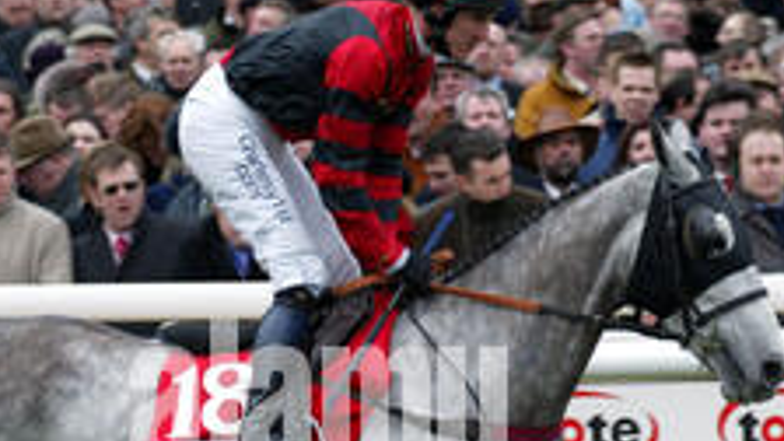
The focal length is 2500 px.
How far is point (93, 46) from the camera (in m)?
12.58
